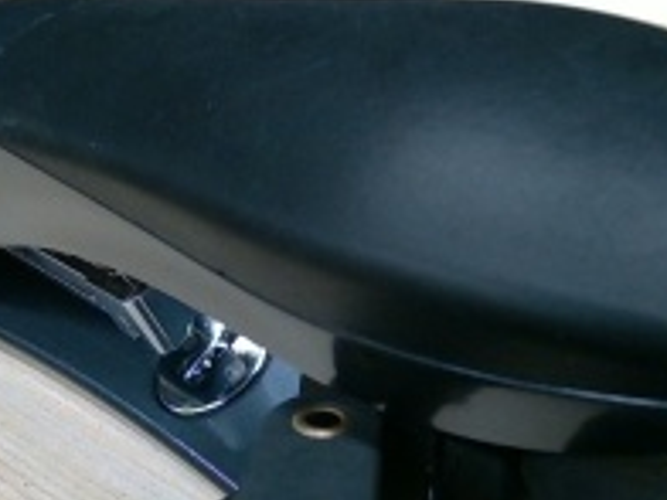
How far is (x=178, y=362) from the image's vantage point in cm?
15.4

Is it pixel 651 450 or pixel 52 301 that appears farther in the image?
pixel 52 301

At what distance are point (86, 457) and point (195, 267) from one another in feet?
0.334

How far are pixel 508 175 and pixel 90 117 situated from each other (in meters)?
0.048

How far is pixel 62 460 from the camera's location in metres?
0.163

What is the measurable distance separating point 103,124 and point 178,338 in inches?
3.18

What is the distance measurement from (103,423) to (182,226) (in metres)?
0.107

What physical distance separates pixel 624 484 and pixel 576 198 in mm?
26

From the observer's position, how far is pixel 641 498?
6.3cm

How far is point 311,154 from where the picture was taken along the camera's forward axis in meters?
0.068

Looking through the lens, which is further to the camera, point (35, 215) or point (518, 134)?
point (35, 215)

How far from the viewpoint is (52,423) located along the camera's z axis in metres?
0.170

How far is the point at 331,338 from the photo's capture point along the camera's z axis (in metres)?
0.072

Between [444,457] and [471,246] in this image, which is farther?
[444,457]

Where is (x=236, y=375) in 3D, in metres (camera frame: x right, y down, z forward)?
(-0.019, 0.025, 0.146)

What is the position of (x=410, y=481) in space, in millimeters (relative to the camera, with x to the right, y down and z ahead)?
(9, 26, 81)

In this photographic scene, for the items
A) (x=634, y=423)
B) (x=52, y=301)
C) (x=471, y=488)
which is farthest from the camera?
(x=52, y=301)

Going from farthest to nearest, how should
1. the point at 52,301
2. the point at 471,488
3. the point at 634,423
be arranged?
the point at 52,301 → the point at 471,488 → the point at 634,423

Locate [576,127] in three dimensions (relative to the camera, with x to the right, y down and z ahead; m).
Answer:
(0.021, -0.010, 0.062)

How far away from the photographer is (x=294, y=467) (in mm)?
68

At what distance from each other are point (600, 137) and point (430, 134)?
14 millimetres

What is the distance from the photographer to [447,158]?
63 mm

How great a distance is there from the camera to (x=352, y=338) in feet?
0.228
